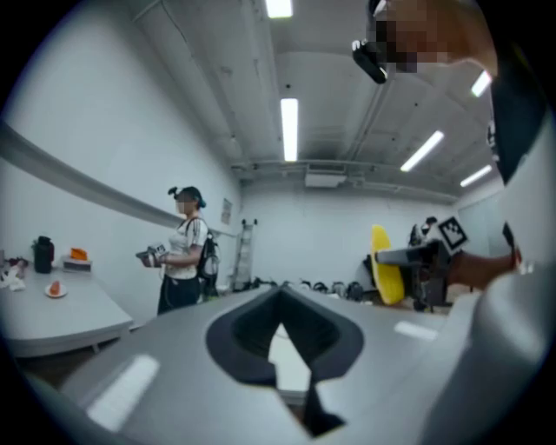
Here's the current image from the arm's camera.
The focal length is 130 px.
How far is the surface at (345, 280) from the ceiling tubes at (288, 129) (m)? Just the number.

3.38

Guess how far the surface at (354, 134) is from the lens. Give it in m. Just the number.

2.20

What depth would a depth sensor at the camera report for the surface at (399, 223) (m)? Just the number.

3.06

Measure the straight-line distance from the surface at (159, 234) to the surface at (286, 171). Give it in m. Just the number.

2.93

Is the surface at (338, 169) less than 1.5 m out from the lens? Return a boolean.

false

Give the depth of the surface at (235, 136) relative to the camera. Give it in m. Just the number.

2.05

Could you check which is nearer to the camera, the ceiling tubes at (288, 129) or the surface at (159, 234)?

surface at (159, 234)

Report the depth value at the surface at (286, 171). Give it in m. Just the number.

3.22

